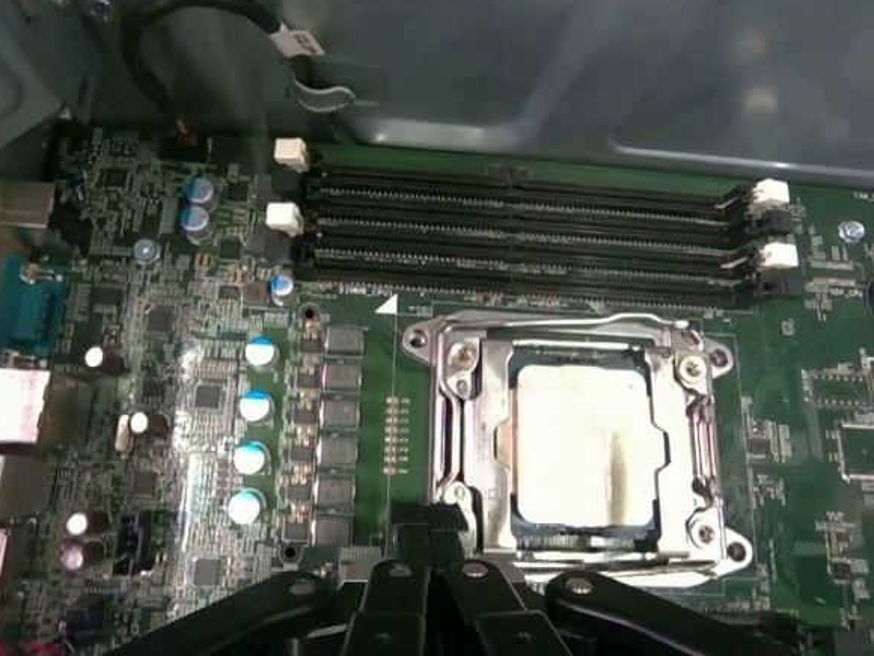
### Exceeds 0.1 meters in width: the cpu @ 580,447?
nope

### How much distance separates the camera from the cpu @ 580,447?
0.167 meters

